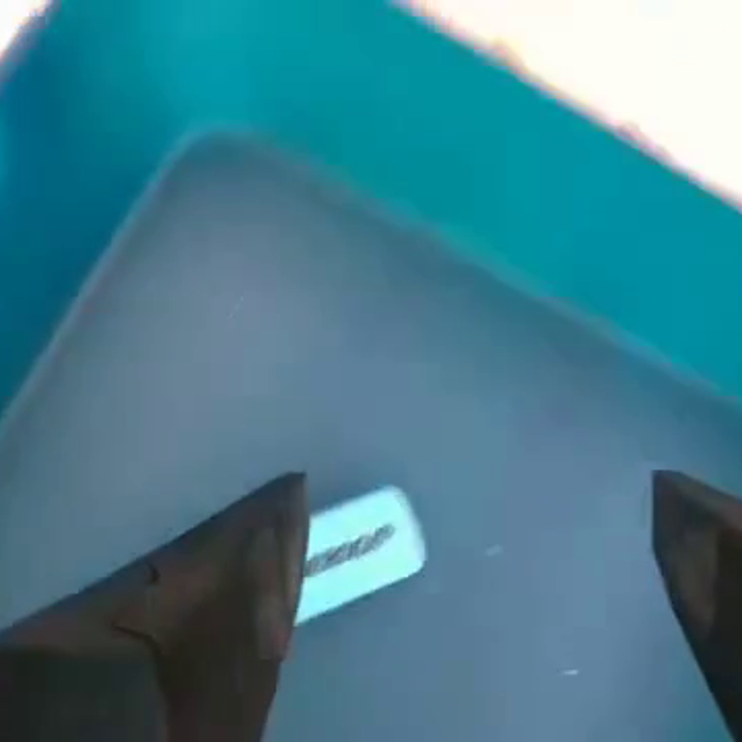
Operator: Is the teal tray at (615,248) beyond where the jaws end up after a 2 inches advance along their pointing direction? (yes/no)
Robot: Yes.
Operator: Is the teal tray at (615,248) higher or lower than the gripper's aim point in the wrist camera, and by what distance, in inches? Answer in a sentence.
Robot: Relative to where the jaws point in the wrist view, the teal tray at (615,248) is 1.1 inches up.
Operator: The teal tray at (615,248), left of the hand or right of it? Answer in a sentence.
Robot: In this image, the teal tray at (615,248) sits on the gripper's right.
